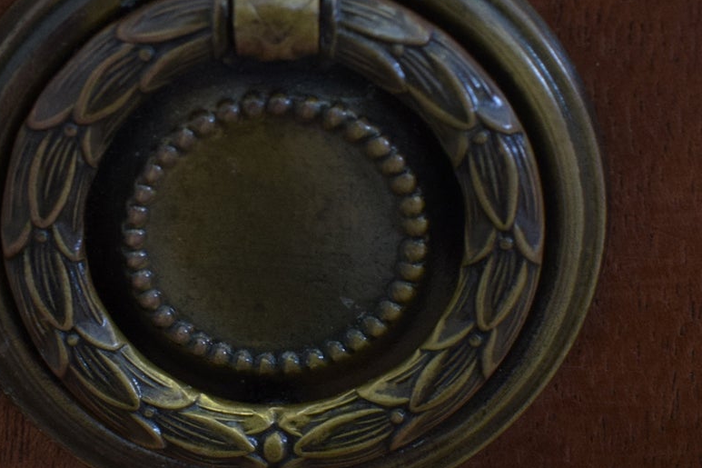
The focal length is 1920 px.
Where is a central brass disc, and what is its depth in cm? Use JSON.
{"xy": [276, 236], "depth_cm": 17.4}
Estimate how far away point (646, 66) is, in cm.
17.6
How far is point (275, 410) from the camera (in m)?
0.177
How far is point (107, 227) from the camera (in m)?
0.176
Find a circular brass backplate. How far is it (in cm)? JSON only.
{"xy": [274, 201], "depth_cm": 17.4}
